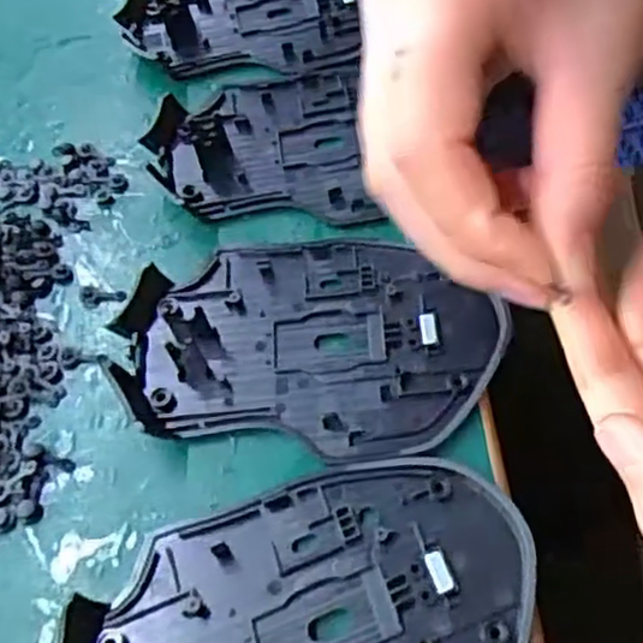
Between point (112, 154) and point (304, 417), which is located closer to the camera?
point (304, 417)

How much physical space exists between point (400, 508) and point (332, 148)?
0.438 ft

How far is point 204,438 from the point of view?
9.54 inches

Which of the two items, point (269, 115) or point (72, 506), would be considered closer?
point (72, 506)

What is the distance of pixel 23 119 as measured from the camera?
0.32 m

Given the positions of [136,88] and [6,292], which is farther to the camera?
[136,88]

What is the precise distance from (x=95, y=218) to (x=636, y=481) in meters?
0.20

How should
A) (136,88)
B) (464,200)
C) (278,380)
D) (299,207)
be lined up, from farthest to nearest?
(136,88), (299,207), (278,380), (464,200)

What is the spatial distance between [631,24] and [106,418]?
0.18 m

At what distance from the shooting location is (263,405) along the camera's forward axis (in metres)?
0.24

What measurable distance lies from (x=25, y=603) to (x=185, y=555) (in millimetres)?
43

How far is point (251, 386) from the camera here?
248mm

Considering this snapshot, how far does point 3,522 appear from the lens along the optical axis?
0.778 feet

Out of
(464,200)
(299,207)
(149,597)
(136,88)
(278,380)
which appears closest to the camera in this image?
(464,200)

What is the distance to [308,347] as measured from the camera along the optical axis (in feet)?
0.83

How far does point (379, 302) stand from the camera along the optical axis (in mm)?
256

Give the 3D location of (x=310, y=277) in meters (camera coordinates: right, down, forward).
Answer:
(-0.003, -0.015, 0.265)

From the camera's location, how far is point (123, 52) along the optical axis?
0.32 meters

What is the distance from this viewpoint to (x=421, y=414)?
0.777ft

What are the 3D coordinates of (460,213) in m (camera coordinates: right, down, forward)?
(0.032, -0.025, 0.178)

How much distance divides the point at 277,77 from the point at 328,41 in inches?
1.12

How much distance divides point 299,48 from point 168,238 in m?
0.10

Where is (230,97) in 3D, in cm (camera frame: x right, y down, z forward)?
(-3.6, -8.8, 31.0)
